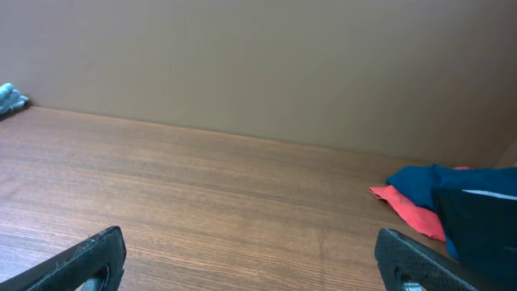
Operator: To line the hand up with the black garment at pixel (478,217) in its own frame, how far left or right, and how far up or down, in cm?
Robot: Move the gripper 29.6 centimeters right and 16.1 centimeters down.
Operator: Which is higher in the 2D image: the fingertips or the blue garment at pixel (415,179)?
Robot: In the 2D image, the blue garment at pixel (415,179) appears higher than the fingertips.
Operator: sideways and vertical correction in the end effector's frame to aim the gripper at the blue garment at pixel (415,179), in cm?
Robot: To center the blue garment at pixel (415,179) on the tool axis, the gripper moves 27.1 centimeters right and 16.8 centimeters down.
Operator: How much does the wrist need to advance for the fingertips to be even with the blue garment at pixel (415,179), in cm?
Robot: 31.2 centimeters more.
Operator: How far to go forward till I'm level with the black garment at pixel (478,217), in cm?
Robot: 20.6 centimeters in the pointing direction.
